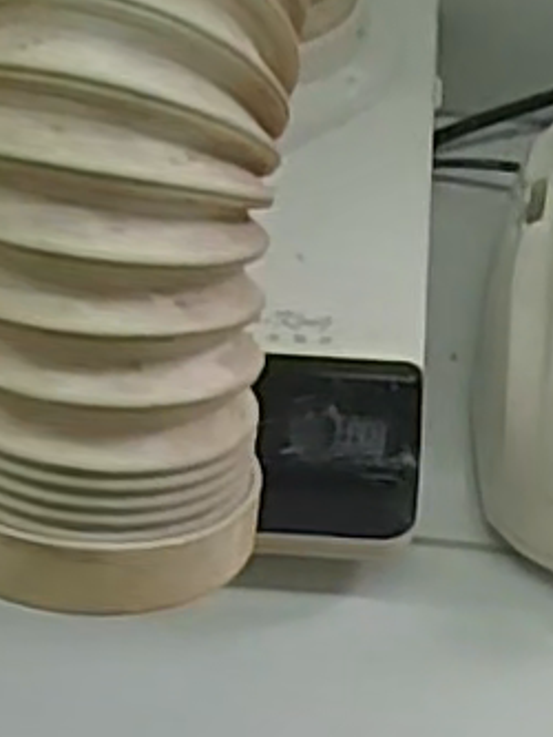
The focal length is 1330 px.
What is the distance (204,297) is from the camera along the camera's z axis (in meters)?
0.225

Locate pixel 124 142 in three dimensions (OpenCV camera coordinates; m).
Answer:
(-0.023, -0.034, 0.210)

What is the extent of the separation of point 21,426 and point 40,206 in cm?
3.8

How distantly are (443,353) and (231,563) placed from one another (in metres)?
0.195

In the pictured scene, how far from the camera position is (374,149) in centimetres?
38.7

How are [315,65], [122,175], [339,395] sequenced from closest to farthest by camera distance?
[122,175]
[339,395]
[315,65]

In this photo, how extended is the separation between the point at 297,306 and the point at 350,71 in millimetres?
91

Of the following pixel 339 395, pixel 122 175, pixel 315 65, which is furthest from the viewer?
pixel 315 65

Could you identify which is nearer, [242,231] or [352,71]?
[242,231]

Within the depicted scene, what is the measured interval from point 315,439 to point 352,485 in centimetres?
1.6

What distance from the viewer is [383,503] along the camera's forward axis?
1.104 ft

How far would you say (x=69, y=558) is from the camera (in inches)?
9.08

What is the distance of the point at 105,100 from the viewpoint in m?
0.208

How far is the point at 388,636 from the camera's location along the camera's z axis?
0.366 m

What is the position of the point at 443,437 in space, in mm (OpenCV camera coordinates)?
(52, 21, 411)

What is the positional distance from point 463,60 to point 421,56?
0.072m

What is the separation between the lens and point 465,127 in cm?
48.5

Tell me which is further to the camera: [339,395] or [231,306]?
[339,395]

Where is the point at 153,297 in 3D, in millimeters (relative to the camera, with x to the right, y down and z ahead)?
(-20, -11, 220)

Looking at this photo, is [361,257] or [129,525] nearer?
[129,525]

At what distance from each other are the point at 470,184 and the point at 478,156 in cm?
1.4

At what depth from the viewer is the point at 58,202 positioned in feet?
0.691

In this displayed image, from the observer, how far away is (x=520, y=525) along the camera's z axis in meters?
0.358
